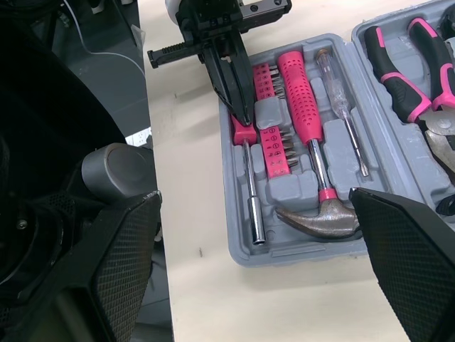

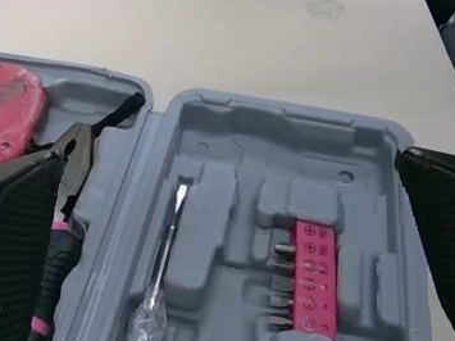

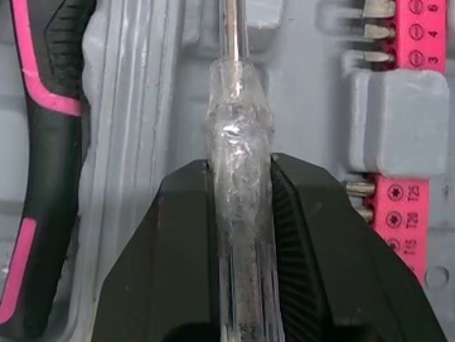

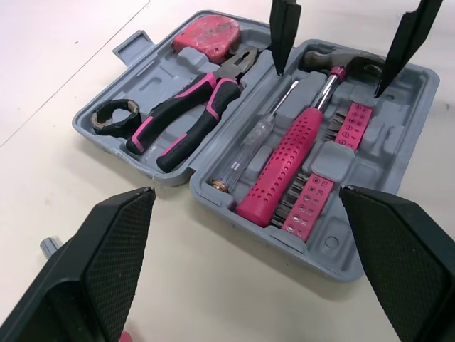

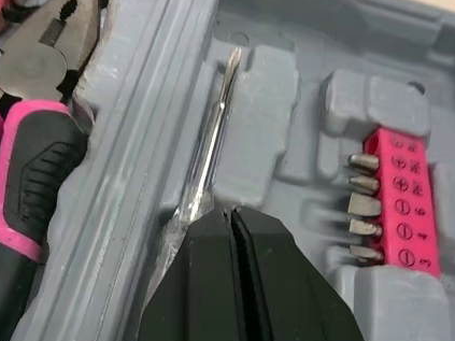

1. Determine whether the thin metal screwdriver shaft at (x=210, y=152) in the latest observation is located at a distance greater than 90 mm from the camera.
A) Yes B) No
A
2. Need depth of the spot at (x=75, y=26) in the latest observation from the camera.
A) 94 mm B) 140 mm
B
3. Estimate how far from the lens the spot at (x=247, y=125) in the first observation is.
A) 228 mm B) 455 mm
A
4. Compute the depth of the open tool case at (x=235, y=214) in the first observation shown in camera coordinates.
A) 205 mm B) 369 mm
A
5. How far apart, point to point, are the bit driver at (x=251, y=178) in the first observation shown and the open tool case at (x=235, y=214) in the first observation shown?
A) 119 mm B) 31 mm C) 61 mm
B
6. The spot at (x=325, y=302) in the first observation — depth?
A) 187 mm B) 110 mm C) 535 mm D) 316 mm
A
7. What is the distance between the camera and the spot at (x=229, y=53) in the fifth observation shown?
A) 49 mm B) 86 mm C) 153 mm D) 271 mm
C
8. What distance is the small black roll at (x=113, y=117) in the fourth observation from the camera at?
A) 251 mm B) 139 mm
A
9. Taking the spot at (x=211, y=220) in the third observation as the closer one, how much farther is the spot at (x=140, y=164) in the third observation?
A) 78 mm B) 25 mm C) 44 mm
C
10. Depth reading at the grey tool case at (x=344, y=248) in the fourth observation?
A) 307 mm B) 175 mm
B
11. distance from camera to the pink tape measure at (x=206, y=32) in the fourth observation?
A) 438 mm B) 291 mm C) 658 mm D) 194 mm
B
